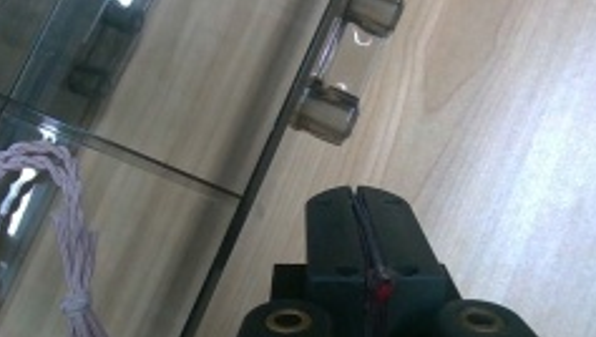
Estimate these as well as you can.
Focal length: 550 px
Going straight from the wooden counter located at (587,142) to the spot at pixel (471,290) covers 2.6 inches.
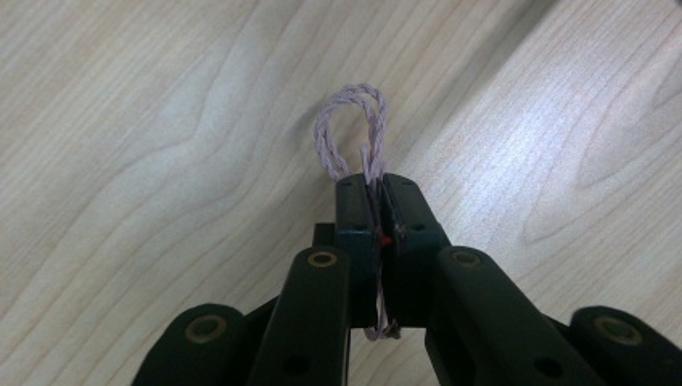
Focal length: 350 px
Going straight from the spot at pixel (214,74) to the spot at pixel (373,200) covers 3.0 inches.
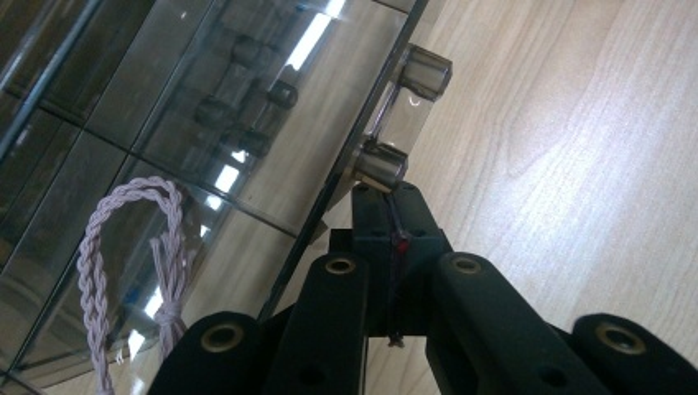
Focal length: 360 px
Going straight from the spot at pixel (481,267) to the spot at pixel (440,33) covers 5.5 inches.
